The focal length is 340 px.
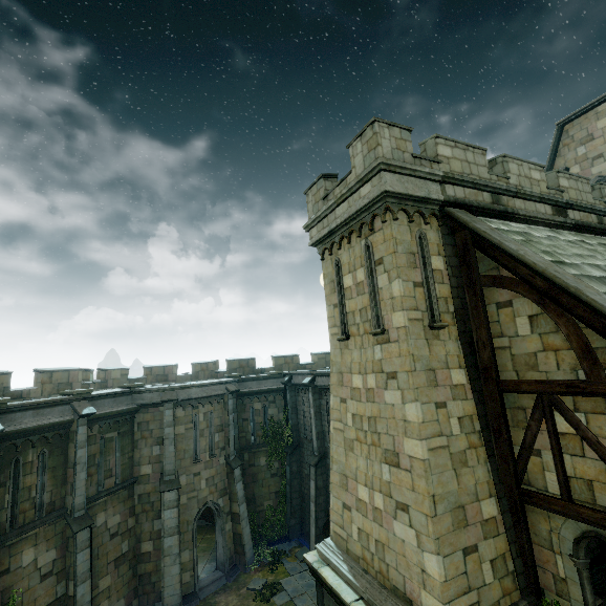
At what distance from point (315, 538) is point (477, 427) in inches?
578

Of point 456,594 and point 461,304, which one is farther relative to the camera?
point 461,304

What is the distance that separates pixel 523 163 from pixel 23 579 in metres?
22.8

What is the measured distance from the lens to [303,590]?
1672 centimetres

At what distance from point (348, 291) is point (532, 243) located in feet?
16.5

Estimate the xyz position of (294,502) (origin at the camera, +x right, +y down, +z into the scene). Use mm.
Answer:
(-609, 12861, 21849)

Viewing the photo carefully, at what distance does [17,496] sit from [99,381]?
10968 mm

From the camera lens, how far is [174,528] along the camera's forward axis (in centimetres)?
1661

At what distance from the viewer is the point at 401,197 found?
8.65 m

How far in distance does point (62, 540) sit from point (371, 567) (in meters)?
12.8

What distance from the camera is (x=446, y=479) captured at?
7467mm

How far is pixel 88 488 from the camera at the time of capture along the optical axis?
48.7 ft

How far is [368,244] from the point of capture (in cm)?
936

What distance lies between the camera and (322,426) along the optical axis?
20088 mm

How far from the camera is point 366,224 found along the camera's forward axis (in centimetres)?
938

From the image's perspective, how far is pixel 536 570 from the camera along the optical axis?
7.62 metres

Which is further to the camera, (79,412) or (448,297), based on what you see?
(79,412)

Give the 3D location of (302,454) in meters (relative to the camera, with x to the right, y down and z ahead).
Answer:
(-0.07, 9.98, 22.34)

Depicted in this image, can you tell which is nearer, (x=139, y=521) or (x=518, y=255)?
(x=518, y=255)

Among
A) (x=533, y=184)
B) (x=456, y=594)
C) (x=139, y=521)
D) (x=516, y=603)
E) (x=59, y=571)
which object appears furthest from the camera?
(x=139, y=521)

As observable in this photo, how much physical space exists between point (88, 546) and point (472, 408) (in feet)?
52.5

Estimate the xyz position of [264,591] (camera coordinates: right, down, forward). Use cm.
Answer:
(-195, 1452, 1707)

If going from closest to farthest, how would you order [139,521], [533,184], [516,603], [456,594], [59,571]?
[456,594] < [516,603] < [533,184] < [59,571] < [139,521]
